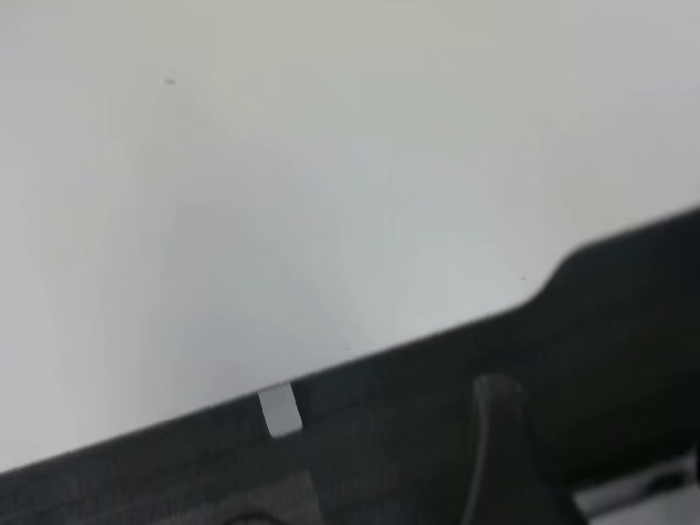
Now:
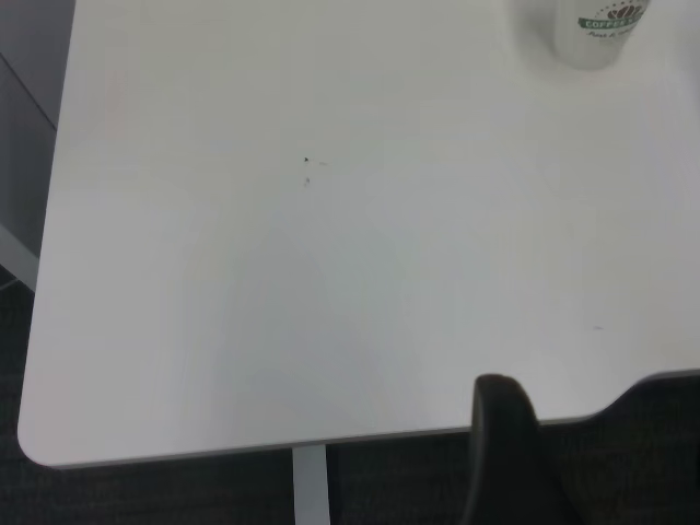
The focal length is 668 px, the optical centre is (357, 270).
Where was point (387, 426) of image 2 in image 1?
[322, 360]
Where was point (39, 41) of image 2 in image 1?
out of view
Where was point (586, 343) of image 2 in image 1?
[505, 231]
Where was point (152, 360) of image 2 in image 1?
[58, 347]
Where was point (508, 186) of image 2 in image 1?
[398, 74]
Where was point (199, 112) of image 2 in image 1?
[34, 51]
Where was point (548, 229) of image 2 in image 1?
[448, 115]
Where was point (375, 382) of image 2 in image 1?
[301, 318]
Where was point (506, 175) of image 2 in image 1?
[394, 62]
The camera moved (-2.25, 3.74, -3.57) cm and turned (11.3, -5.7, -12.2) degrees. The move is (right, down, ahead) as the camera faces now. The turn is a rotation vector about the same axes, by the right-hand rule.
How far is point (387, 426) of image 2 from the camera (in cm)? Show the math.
In image 1: (322, 360)
Lens distortion: small
Without the rotation = (322, 360) rotated by (-11.3, 5.7, 12.2) degrees = (355, 496)
Disparity in y = 496 − 426 = 70 px
Pixels from centre = 496 − 270 = 226 px
Depth = (focal length × move down − pixels from centre × move ahead) / disparity = (668 × 3.74 − 226 × (-3.57)) / 70 = (2498.32 − (-806.82)) / 70 = 3305.14 / 70 = 47.2 cm
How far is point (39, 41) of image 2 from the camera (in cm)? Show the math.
In image 1: out of view, so can't triangulate
Depth by eye ≈ 100.9 cm
